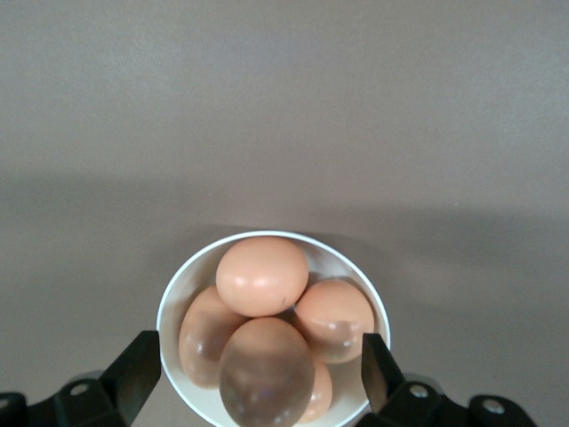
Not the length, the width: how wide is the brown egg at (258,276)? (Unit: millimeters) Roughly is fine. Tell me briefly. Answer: 45 millimeters
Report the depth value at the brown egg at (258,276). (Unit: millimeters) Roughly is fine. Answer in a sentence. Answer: The depth is 158 millimeters.
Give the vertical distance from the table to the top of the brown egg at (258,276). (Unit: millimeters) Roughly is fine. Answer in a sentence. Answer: It reaches 53 millimeters.
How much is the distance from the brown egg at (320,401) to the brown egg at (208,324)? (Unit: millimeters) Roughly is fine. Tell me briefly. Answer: Straight line: 68 millimeters.
